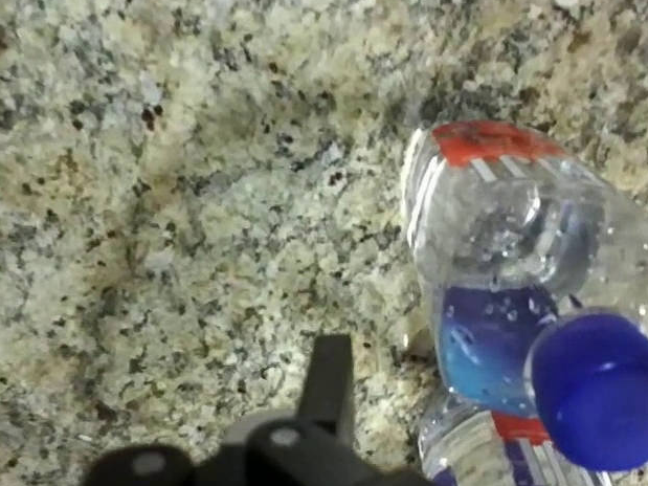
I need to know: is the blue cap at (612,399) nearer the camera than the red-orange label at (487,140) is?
yes
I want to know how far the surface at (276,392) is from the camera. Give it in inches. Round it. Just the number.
14
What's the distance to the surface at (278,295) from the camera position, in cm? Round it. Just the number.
34
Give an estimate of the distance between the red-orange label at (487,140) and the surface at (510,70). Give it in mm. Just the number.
65
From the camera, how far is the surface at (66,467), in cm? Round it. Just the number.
34
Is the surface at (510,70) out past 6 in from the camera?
yes
